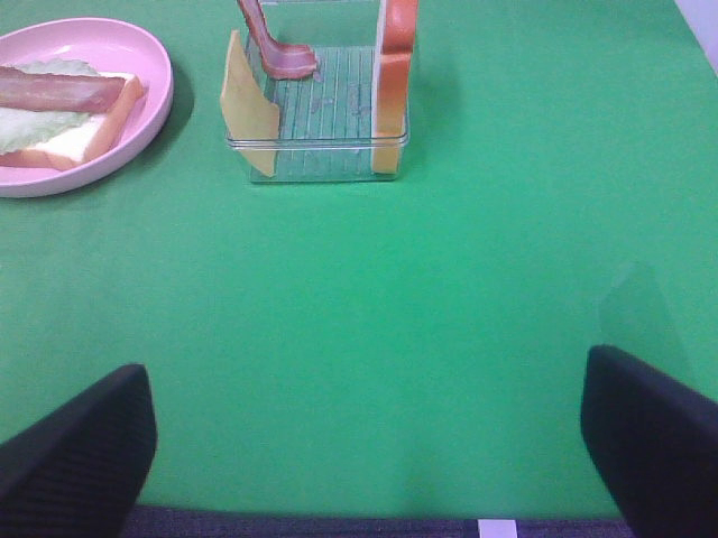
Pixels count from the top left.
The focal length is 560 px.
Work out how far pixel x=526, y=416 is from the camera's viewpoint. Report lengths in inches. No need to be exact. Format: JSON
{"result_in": 13}

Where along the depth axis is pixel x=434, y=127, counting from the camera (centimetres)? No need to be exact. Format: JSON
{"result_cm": 45}

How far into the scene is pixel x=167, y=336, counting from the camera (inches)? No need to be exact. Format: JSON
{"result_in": 14}

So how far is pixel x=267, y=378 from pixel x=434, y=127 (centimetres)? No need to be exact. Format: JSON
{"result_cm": 24}

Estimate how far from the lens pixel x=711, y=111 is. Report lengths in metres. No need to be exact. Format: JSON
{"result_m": 0.45}

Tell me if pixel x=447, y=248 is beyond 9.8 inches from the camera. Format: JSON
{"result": true}

